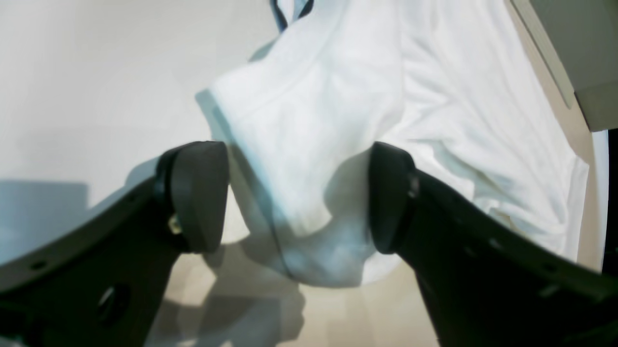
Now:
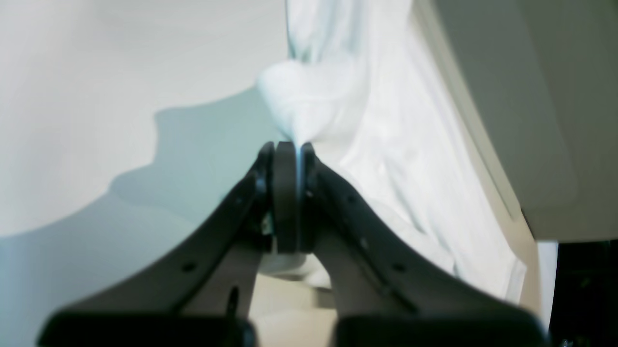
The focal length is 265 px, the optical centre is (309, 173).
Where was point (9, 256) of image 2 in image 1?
out of view
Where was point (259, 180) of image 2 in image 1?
on the gripper
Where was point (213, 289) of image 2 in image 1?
on the gripper
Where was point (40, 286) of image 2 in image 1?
out of view
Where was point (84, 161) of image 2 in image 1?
out of view
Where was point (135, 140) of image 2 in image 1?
out of view
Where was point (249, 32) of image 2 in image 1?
out of view
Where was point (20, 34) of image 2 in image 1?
out of view
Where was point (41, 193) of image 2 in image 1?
out of view
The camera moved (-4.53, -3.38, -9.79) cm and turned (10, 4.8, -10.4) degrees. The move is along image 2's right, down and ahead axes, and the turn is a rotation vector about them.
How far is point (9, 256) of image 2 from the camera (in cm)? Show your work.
In image 1: out of view, so can't triangulate
Depth ≈ 12.5 cm
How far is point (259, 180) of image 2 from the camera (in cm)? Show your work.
In image 1: it moves with the camera, so can't triangulate
Depth ≈ 9.2 cm
